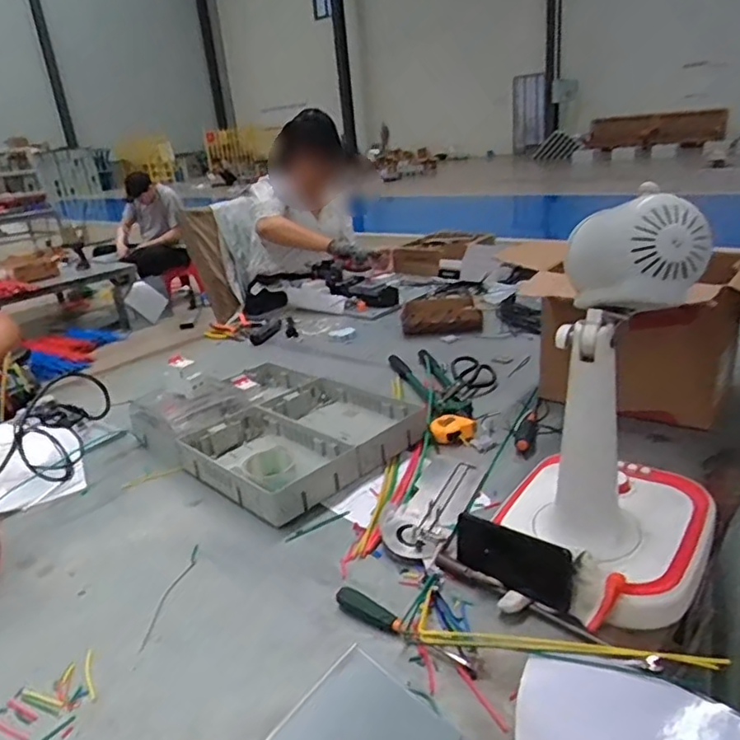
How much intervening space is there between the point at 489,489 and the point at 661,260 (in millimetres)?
467

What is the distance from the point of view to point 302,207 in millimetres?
2101

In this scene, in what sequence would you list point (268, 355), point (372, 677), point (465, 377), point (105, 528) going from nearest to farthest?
point (372, 677) → point (105, 528) → point (465, 377) → point (268, 355)

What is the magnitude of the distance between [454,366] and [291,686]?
0.818 meters

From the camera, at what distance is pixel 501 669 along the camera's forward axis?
2.098 feet

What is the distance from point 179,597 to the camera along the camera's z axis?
0.782 metres

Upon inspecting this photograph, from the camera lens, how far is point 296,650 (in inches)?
27.33

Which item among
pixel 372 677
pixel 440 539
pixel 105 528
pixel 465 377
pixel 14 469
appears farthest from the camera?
pixel 465 377

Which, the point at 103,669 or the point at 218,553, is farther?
the point at 218,553

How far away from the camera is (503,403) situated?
1192mm

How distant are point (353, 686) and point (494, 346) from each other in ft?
3.752

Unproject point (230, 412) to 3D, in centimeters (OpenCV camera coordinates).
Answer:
(-27.4, 8.3, 117.7)

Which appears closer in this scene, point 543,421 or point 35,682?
point 35,682

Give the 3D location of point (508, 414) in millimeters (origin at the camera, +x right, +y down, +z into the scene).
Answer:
(264, 86, 1149)

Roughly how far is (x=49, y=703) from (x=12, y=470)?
562 mm

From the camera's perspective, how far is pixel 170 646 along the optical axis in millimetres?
711

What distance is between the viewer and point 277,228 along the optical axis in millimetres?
2009

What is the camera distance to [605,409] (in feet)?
2.362

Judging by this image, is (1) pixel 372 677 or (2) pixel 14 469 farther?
(2) pixel 14 469

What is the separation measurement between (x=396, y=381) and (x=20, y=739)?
3.069 ft

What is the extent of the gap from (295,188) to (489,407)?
1255 millimetres

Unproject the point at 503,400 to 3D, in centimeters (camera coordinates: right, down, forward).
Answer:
(27.0, 6.2, 120.8)

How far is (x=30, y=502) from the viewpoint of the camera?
41.00 inches
